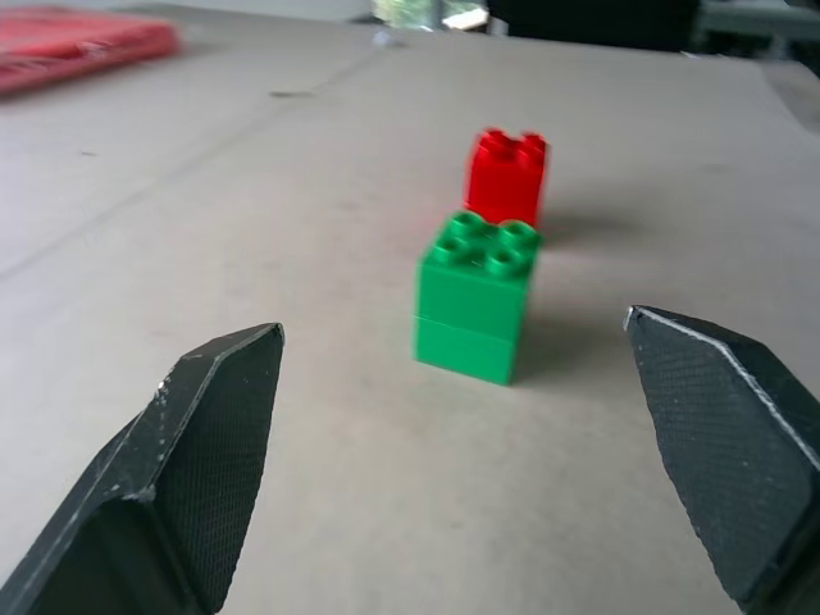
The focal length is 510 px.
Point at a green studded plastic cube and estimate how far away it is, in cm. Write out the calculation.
Location: (477, 268)
Edges: (420, 261), (528, 285)
Size in pixels = √((528 − 420)² + (285 − 261)²) = 111 px
Physical size ≈ 3.2 cm
Distance = focal length × physical size / size in pixels = 510 × 3.2 / 111 = 14.7 cm
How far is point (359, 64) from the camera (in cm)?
46.4
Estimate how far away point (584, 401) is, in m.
0.157
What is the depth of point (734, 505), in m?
0.070
